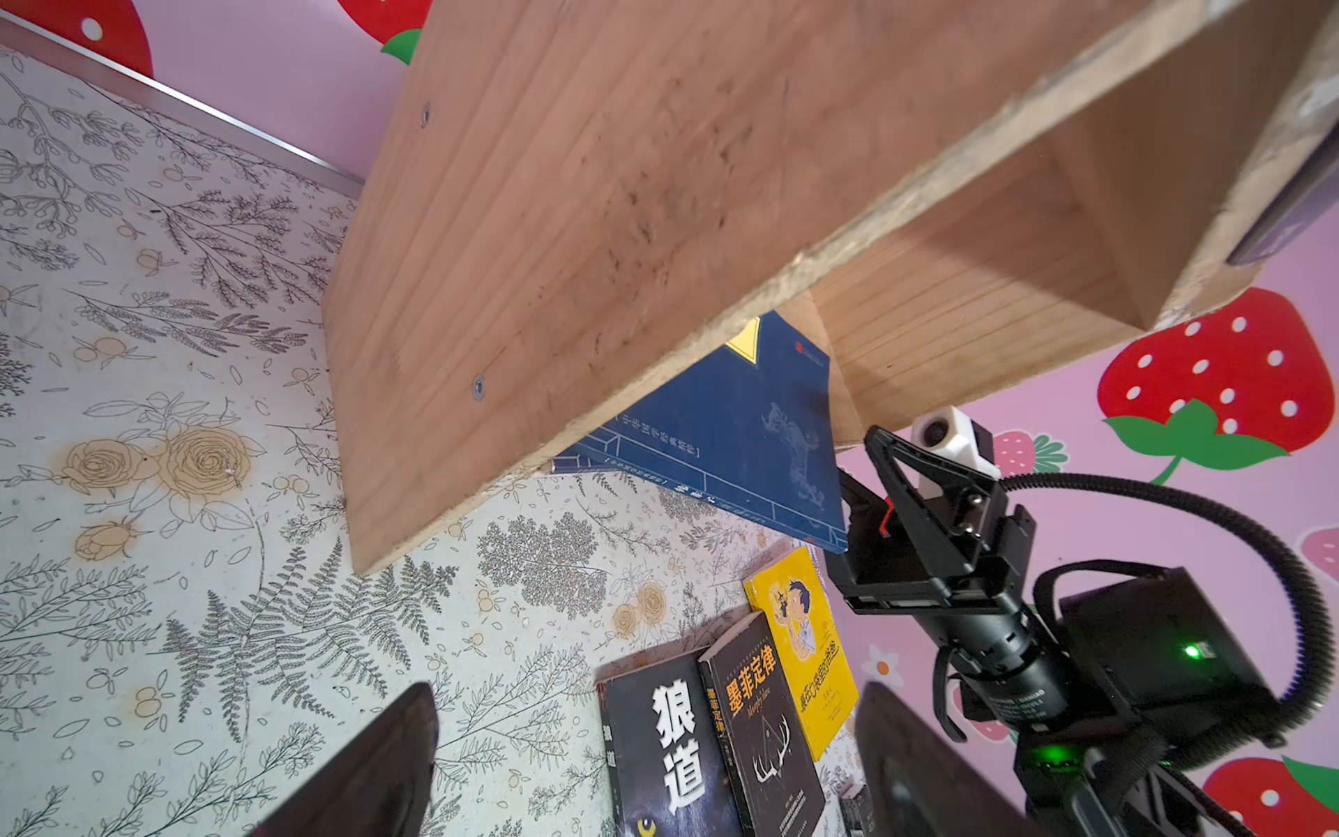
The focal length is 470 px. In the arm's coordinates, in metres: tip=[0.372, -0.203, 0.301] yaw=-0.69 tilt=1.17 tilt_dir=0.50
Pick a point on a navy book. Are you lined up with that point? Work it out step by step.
Navy book: at (727, 437)
Where the gripper would land if lowered straight down: (331, 732)
Offset right in the image ≈ 0.097 m
Offset up in the image ≈ 0.121 m
Image right, in the arm's axes = (cos(yaw), sin(yaw)) = (cos(-0.69), sin(-0.69)) = (0.771, -0.637)
Image up, in the arm's axes = (-sin(yaw), cos(yaw)) = (0.637, 0.771)
Move = offset right · image right + offset up · image up = 0.097 · (0.771, -0.637) + 0.121 · (0.637, 0.771) = (0.152, 0.032) m
Target = tip + move = (0.372, -0.203) + (0.152, 0.032) = (0.524, -0.171) m
Length of the move = √(0.152² + 0.032²) = 0.155 m
Lined up (within 0.02 m)? 0.155 ≥ 0.02, so no
